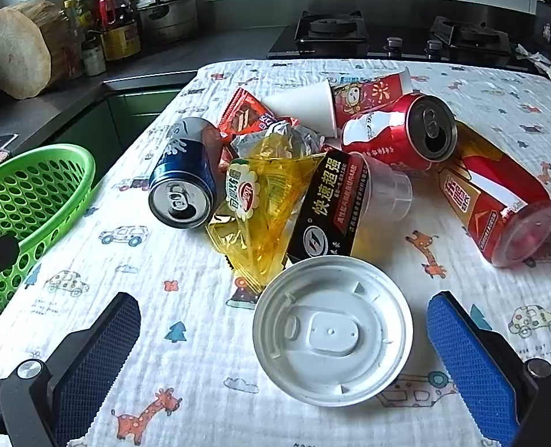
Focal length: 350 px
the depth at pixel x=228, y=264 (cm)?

About 26.6 cm.

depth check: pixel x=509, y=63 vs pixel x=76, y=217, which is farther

Pixel x=509, y=63.

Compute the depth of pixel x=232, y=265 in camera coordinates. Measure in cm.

About 26.5 cm.

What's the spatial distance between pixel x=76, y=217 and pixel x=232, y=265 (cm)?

About 20.3 cm.

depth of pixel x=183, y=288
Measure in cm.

About 26.6 cm.

